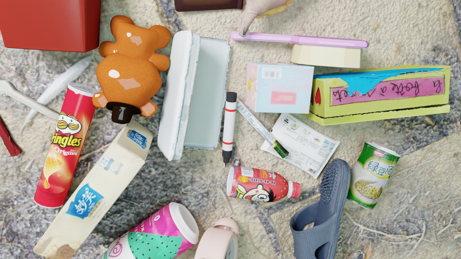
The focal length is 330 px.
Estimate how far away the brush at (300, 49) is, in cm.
56.5
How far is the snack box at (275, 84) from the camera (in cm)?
56.6
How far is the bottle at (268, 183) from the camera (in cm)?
62.7
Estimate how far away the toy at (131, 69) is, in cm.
52.9
